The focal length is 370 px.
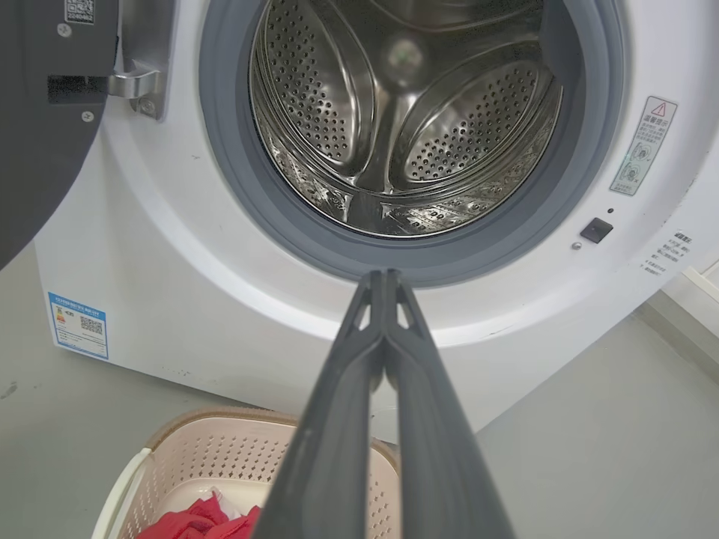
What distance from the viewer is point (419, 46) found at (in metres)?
0.588

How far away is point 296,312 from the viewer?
0.445 meters

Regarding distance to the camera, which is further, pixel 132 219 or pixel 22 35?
pixel 132 219

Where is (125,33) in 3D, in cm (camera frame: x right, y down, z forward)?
(-17.5, -17.7, 27.8)

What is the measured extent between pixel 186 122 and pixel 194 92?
0.028 m

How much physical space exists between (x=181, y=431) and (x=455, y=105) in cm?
63.5

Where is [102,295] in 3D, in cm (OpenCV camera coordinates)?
(-29.6, 3.0, 44.6)

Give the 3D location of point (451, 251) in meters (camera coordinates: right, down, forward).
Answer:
(0.100, -0.020, 0.398)

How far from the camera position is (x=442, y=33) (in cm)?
57.0

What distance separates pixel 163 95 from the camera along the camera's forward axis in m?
0.305

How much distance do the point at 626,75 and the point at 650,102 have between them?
0.102 ft

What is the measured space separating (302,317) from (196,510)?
25.2 cm

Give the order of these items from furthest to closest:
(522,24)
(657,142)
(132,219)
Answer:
(522,24), (132,219), (657,142)

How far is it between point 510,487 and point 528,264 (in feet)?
1.570

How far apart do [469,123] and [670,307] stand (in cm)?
138.5

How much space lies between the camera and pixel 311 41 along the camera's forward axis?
61.6 cm

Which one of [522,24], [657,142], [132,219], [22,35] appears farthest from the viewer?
[522,24]

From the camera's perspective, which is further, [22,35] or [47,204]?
[47,204]

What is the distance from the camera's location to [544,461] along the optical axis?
71.8 cm

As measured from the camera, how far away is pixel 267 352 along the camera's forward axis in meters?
0.476

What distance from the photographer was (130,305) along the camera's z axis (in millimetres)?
450

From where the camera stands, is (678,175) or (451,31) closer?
(678,175)

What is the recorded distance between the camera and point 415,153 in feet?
2.323
